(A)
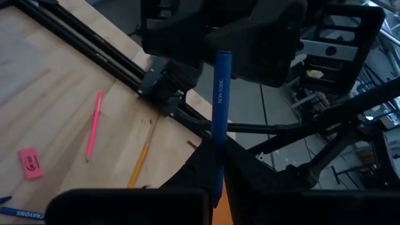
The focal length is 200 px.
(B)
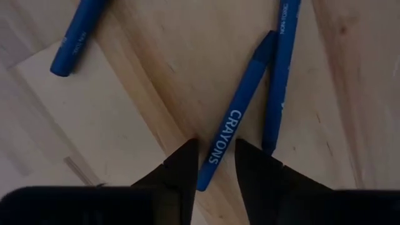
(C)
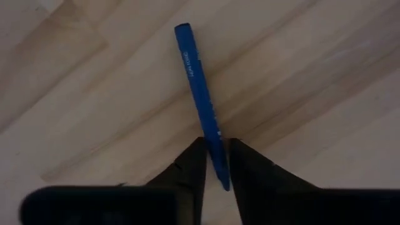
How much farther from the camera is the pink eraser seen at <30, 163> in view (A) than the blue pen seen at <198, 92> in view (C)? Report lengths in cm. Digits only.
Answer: 21.9
